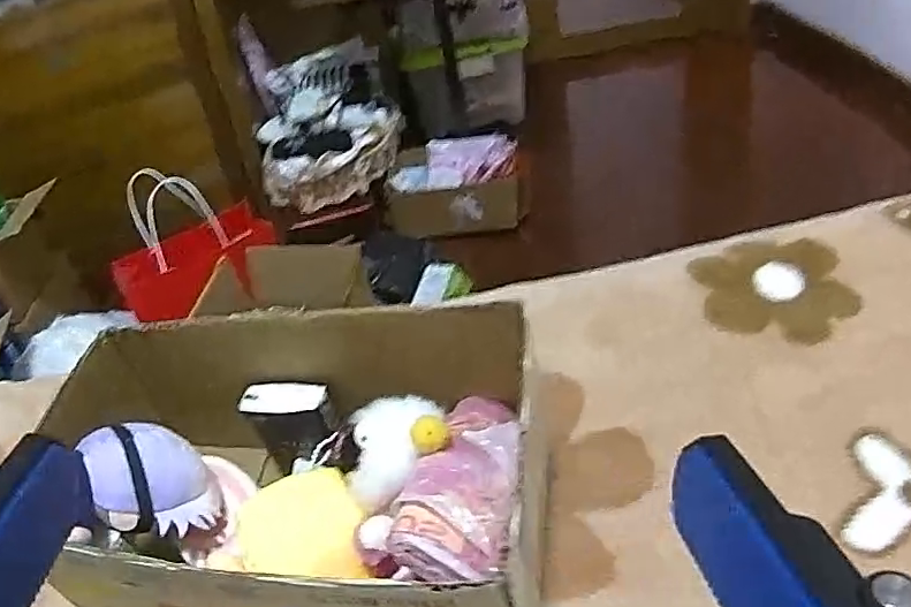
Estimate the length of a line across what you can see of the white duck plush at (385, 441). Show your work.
Actual size: about 5.1 cm
Endpoints: (350, 484), (422, 397)
Apparent size = sqrt((422 - 350)^2 + (484 - 397)^2) = 113 px
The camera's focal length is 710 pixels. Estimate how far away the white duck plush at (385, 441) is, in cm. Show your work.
Depth = focal length * actual size / apparent size = 710 * 5.1 / 113 = 32.0 cm
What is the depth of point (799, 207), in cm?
124.9
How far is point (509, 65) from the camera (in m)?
1.58
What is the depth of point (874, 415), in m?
0.32
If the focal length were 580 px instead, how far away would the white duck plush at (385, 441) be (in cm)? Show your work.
Depth = focal length * actual size / apparent size = 580 * 5.1 / 113 = 26.2 cm
